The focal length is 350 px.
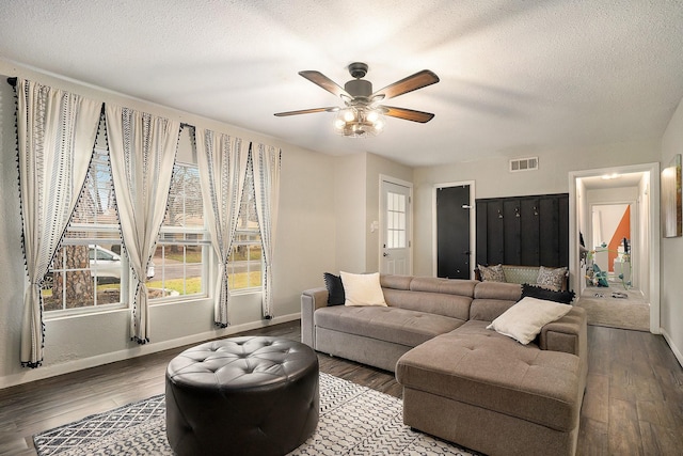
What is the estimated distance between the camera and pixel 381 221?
5789mm

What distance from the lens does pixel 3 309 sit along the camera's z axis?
2.74 m

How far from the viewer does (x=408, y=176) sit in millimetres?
6586

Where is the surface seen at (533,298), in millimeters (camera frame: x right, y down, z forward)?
(1595, 587, 2885)

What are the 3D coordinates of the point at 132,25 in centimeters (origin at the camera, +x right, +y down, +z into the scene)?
(-137, -133, 227)

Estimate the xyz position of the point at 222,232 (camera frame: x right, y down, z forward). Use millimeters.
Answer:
(-1428, 51, 4156)

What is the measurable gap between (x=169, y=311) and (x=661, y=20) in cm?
473

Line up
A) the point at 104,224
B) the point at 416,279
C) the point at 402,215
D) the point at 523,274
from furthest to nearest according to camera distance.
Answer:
the point at 402,215, the point at 523,274, the point at 416,279, the point at 104,224

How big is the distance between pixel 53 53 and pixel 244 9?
5.58 ft

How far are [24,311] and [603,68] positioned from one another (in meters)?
5.05

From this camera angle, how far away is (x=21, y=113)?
277 centimetres

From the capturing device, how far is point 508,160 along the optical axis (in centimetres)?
572

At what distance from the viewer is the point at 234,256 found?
451cm

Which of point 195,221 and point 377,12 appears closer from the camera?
point 377,12

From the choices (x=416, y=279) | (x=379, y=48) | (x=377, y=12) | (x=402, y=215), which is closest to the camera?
(x=377, y=12)

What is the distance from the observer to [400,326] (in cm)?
311

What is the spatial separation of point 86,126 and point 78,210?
0.77 m

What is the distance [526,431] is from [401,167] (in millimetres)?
5083

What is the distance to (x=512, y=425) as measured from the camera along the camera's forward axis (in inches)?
72.9

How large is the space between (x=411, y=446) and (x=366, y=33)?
8.69ft

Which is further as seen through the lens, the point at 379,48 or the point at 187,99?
the point at 187,99

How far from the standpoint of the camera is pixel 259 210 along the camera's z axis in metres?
4.57

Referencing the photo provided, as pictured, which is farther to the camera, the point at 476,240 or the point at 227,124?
the point at 476,240
